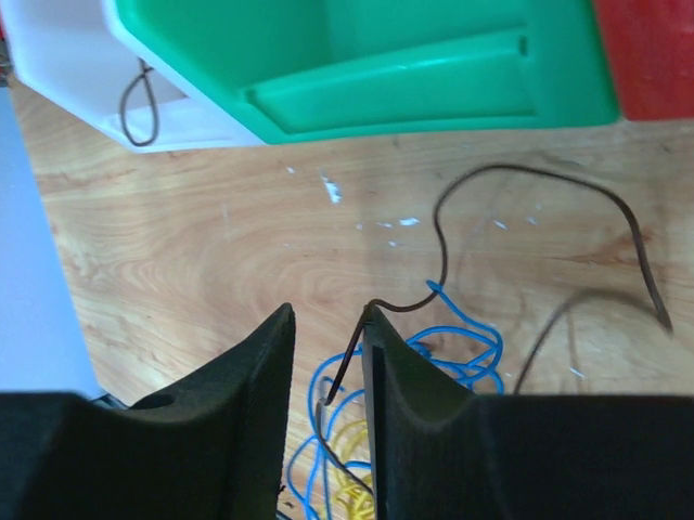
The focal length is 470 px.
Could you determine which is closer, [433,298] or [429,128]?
[429,128]

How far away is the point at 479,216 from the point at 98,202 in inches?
14.50

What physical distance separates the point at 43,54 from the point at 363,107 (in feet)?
0.571

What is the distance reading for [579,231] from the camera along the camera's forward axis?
0.140m

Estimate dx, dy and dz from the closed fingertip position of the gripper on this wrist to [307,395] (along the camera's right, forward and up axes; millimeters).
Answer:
(-17, 118, -59)

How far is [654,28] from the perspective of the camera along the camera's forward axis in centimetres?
7.4

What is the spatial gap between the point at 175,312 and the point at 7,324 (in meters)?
0.335

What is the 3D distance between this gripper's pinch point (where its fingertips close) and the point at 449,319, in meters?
0.057

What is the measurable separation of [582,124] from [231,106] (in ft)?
0.359

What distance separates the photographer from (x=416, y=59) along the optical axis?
0.111 metres

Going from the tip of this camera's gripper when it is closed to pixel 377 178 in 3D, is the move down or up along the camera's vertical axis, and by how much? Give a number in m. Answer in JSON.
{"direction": "up", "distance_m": 0.052}

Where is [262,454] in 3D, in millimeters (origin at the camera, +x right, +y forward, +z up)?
(-17, 93, -39)

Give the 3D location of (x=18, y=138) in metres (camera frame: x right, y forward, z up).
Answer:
(-0.380, 0.535, 0.141)

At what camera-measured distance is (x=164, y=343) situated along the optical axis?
395 mm

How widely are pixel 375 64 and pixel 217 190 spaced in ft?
0.571

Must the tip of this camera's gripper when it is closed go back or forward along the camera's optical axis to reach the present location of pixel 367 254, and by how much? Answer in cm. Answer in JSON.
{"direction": "forward", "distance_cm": 5.5}

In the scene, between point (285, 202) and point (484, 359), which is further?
point (285, 202)

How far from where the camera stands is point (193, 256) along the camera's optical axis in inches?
12.45

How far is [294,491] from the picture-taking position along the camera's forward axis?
0.307m

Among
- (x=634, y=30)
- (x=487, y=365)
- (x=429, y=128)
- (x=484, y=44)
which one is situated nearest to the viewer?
(x=634, y=30)

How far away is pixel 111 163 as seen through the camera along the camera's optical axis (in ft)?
1.212

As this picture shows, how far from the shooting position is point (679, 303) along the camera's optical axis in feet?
0.418

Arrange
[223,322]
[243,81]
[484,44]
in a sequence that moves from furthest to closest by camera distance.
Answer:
[223,322]
[243,81]
[484,44]

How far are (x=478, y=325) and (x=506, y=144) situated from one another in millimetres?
67

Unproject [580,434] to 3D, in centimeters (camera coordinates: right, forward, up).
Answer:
(1.6, 3.3, -1.2)

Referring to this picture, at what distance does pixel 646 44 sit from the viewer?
77 millimetres
